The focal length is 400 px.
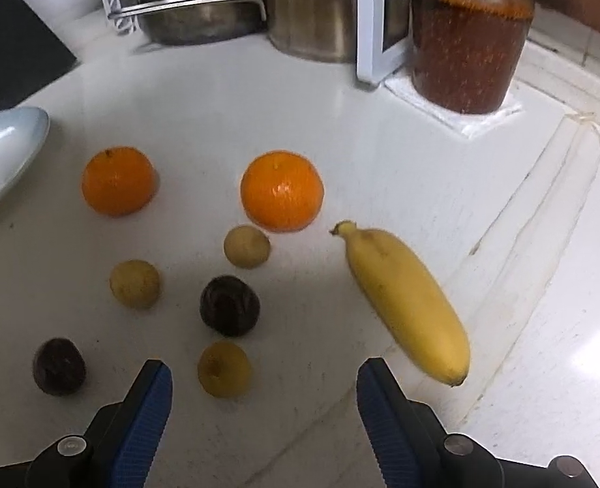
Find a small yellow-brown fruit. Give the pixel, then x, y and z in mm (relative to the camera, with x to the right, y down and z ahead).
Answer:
[224, 368], at (-30, 51, 156)

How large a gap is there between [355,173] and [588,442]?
0.213 metres

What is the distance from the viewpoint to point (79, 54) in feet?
1.509

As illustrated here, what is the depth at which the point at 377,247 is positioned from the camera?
191mm

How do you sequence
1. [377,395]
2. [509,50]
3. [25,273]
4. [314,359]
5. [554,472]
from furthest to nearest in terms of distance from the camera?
[509,50]
[25,273]
[314,359]
[377,395]
[554,472]

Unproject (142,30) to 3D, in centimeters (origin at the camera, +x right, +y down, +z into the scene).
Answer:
(-19.7, -28.1, 44.1)

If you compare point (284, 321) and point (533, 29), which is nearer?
point (284, 321)

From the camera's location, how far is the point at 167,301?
0.655ft

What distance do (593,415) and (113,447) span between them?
8.20 inches

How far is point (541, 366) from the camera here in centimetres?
16.9

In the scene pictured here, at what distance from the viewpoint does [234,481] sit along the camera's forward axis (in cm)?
14.2

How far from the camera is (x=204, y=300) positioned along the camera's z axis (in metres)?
0.179

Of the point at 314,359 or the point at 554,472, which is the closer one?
the point at 554,472

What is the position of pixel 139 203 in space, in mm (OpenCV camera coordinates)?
(-99, -26, 237)

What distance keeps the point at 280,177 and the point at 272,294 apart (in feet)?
0.199

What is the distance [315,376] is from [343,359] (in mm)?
15

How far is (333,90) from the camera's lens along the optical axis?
33.7 centimetres

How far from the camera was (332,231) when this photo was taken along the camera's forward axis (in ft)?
0.746
